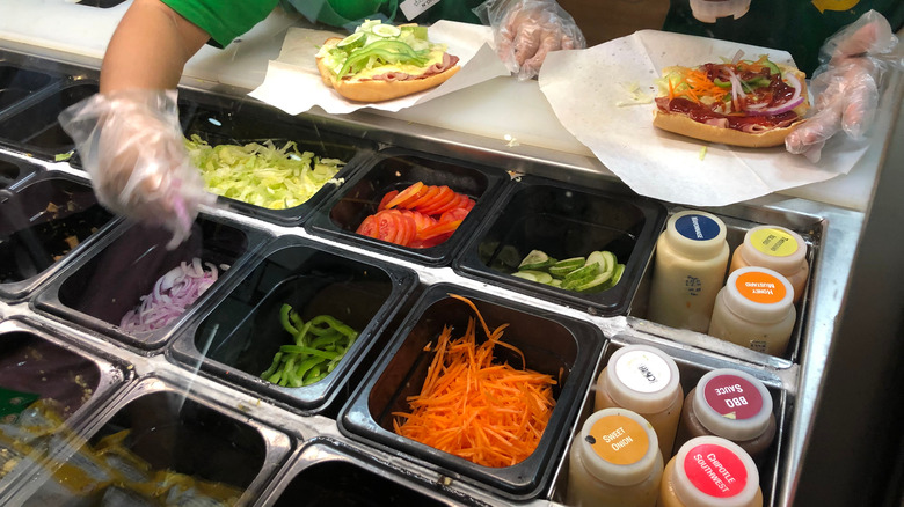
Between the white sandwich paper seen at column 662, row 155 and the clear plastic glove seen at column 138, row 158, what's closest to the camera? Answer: the clear plastic glove
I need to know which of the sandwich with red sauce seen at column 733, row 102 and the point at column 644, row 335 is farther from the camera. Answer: the sandwich with red sauce seen at column 733, row 102
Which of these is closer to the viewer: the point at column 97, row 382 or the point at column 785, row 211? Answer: the point at column 97, row 382
